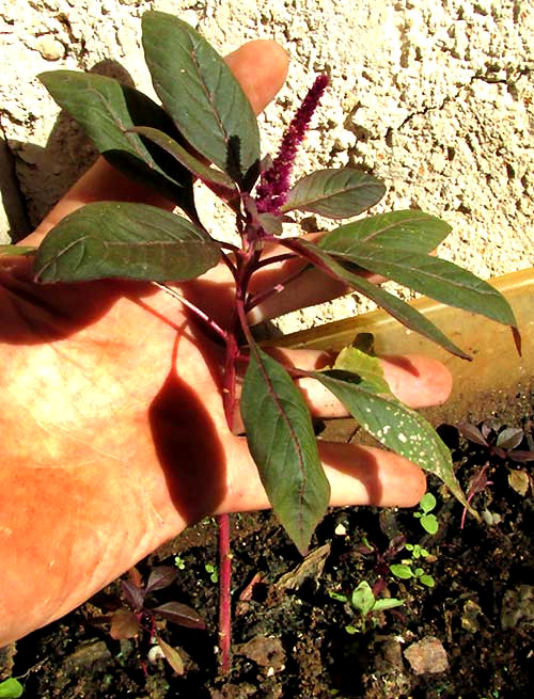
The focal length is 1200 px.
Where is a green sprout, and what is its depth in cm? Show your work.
Pixel: (365, 604)
Edges: (333, 599), (403, 602)
Size in pixels = √((403 - 333)² + (602 - 599)²) = 70 px
Actual size ≈ 2.3 cm
Distance from the camera = focal length · actual size / size in pixels = 1200 · 2.3 / 70 = 39.4 cm
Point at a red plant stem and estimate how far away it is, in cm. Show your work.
Pixel: (230, 411)
Edges: (223, 673), (252, 244)
Size in pixels = √((252 - 223)² + (673 - 244)²) = 430 px
Actual size ≈ 12.4 cm
Distance from the camera = focal length · actual size / size in pixels = 1200 · 12.4 / 430 = 34.6 cm
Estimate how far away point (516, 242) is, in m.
0.45
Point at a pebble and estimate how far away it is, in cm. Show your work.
Pixel: (427, 656)
Edges: (405, 651), (448, 661)
Size in pixels = √((448 - 405)² + (661 - 651)²) = 44 px
Actual size ≈ 1.4 cm
Distance from the camera = focal length · actual size / size in pixels = 1200 · 1.4 / 44 = 38.2 cm
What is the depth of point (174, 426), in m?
0.36
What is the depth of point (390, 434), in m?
0.32
